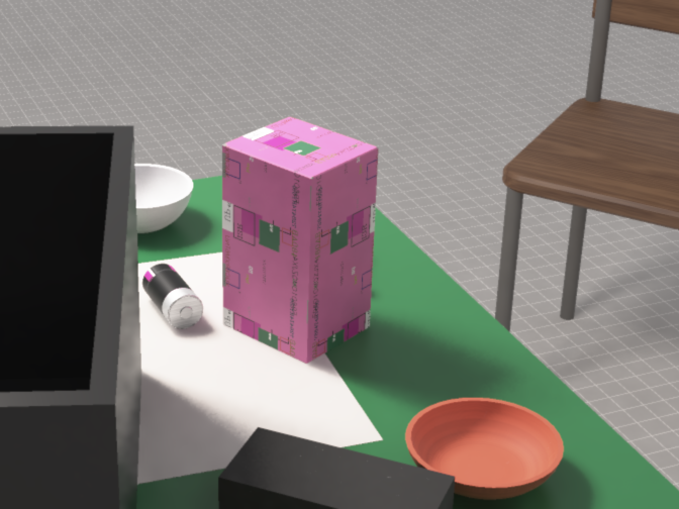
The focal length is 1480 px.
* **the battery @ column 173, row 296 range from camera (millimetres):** 989
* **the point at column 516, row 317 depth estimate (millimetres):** 2933
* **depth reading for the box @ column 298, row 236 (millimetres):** 927
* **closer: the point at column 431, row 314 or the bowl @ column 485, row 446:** bowl @ column 485, row 446
